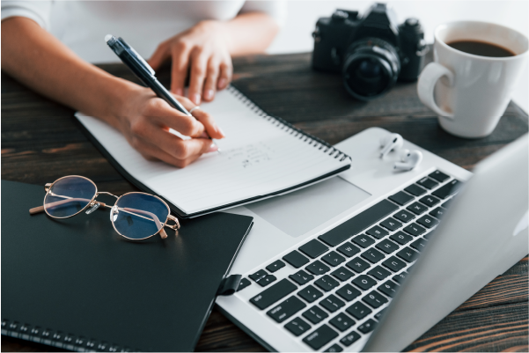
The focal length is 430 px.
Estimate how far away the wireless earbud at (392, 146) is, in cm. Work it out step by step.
Edges: (400, 135), (380, 157)
True size ≈ 4.5 cm
Size in pixels = √((400 − 380)² + (157 − 135)²) = 30 px
Distance = focal length × true size / size in pixels = 430 × 4.5 / 30 = 64.5 cm
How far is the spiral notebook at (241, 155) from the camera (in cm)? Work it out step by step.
Edges: (76, 114), (349, 166)
True size ≈ 38.5 cm
Size in pixels = √((349 − 76)² + (166 − 114)²) = 278 px
Distance = focal length × true size / size in pixels = 430 × 38.5 / 278 = 59.6 cm
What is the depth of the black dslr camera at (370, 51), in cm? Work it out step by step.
Edges: (313, 49), (429, 49)
True size ≈ 20.8 cm
Size in pixels = 429 − 313 = 116 px
Distance = focal length × true size / size in pixels = 430 × 20.8 / 116 = 77.1 cm
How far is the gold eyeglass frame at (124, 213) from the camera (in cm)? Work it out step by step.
Edges: (45, 192), (180, 226)
True size ≈ 15.7 cm
Size in pixels = √((180 − 45)² + (226 − 192)²) = 139 px
Distance = focal length × true size / size in pixels = 430 × 15.7 / 139 = 48.6 cm
